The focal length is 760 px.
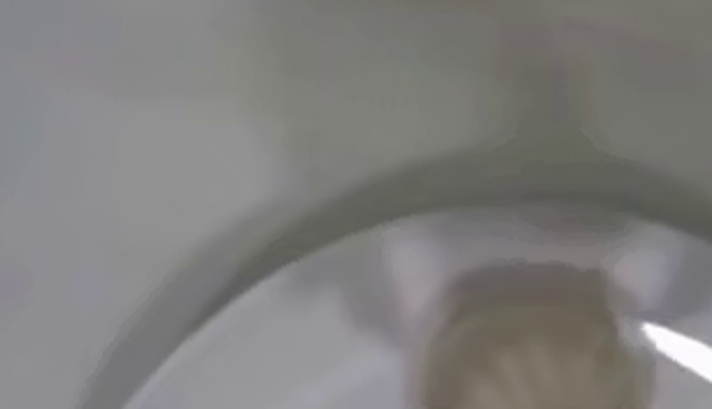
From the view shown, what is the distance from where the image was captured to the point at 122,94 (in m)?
0.277

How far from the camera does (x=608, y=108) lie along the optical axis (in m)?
0.268

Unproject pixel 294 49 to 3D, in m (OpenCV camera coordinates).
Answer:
(-0.020, -0.053, 0.275)

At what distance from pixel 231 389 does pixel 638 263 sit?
0.138m

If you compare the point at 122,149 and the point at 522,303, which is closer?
the point at 522,303

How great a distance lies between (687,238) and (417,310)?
9.4cm

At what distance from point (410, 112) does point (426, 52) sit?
0.073 ft

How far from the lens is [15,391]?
10.64 inches

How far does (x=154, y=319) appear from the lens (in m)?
0.270

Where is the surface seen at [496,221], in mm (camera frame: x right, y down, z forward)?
(46, 6, 243)

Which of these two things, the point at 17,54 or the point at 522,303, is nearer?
the point at 522,303

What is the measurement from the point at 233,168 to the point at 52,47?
7.1 centimetres

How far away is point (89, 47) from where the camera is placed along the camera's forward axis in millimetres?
279

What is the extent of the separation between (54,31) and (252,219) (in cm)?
9.0

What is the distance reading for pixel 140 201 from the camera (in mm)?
274

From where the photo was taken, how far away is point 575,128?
0.268m

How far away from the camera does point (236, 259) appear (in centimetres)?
27.0

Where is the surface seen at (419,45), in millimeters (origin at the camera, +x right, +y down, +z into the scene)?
(24, -56, 273)

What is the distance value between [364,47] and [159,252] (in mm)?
99

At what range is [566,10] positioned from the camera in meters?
0.271
